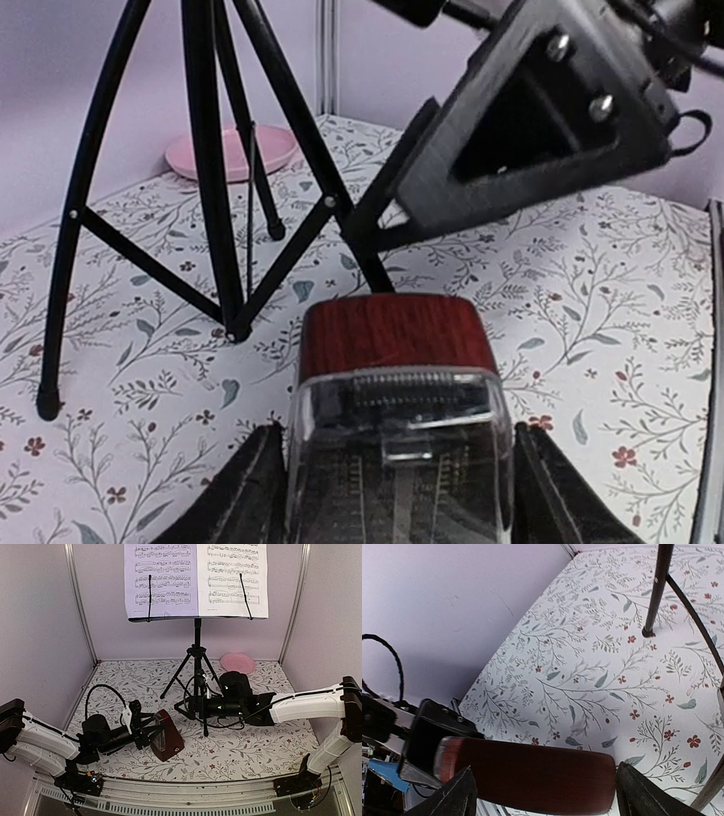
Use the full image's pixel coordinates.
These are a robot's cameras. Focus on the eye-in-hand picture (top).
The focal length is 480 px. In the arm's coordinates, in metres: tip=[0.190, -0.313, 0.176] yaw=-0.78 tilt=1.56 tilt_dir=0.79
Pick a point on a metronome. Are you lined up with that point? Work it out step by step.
Metronome: pixel (400, 364)
Going straight down, the gripper lands at: (398, 450)
Gap right in the image: about -0.001 m
Gap up in the image: about -0.001 m
Image right, in the arm's axes = (cos(yaw), sin(yaw)) = (cos(-0.78), sin(-0.78)) = (0.711, -0.703)
Image up, in the arm's axes = (-sin(yaw), cos(yaw)) = (0.703, 0.711)
Move = gap right * image right + gap up * image up = -0.001 * (0.711, -0.703) + (-0.001) * (0.703, 0.711) = (-0.001, 0.000) m
Goal = tip + move = (0.190, -0.313) + (-0.001, 0.000) = (0.189, -0.313) m
Length of the move = sqrt((-0.001)^2 + 0.000^2) = 0.001 m
Lined up (within 0.02 m)? 0.001 < 0.02, so yes
